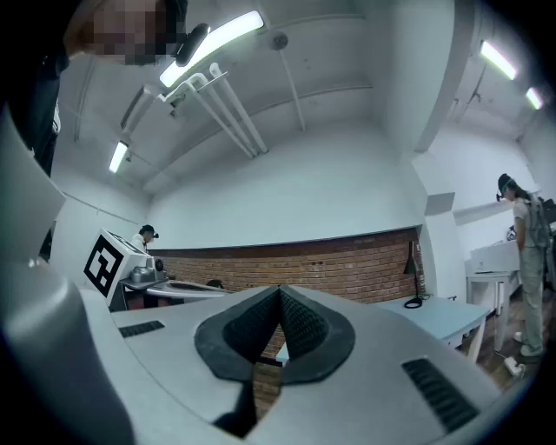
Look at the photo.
Can you tell me whether point column 319, row 180 or point column 162, row 228 is closer to the camera? Answer in a sentence.
=> Point column 319, row 180 is closest.
which one closer to camera, point column 228, row 236 or point column 332, row 189? Tell me briefly.
=> point column 332, row 189
Could you work out the distance between point column 228, row 236 and point column 227, row 229? No need to be exact. Tell me briefly.
=> Somewhere around 11 cm.
From the viewpoint of this shot, is point column 219, row 312 under 10 cm away?
=> yes
Please tell me the depth of point column 228, row 194 as seen from the camera. No need to be exact. Tell me briefly.
=> About 179 cm.
distance camera point column 227, row 229
No need to be exact. Tell me briefly.
=> Looks like 160 cm.
